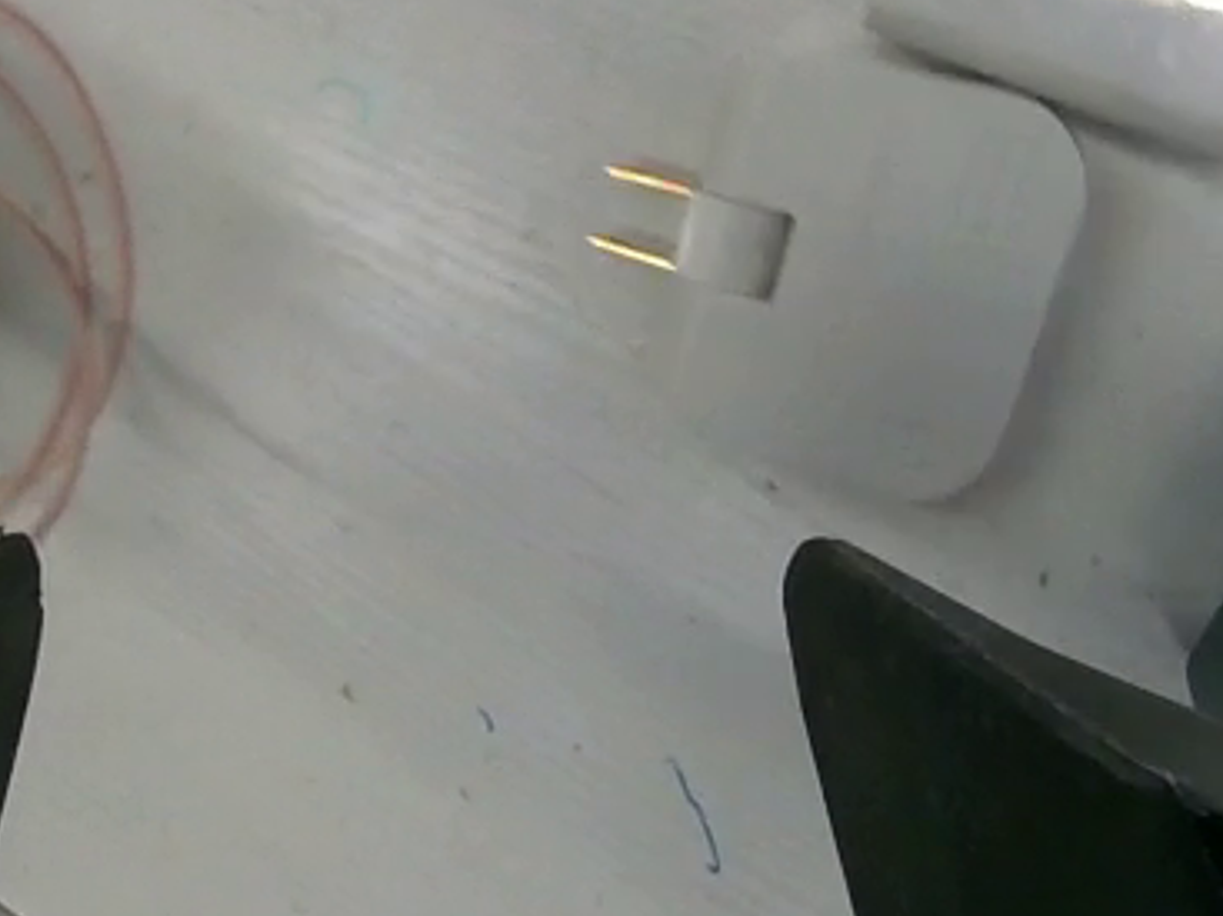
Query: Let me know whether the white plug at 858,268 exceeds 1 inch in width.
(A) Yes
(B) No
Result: (A) Yes
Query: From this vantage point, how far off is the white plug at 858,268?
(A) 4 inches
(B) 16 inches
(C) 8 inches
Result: (C) 8 inches
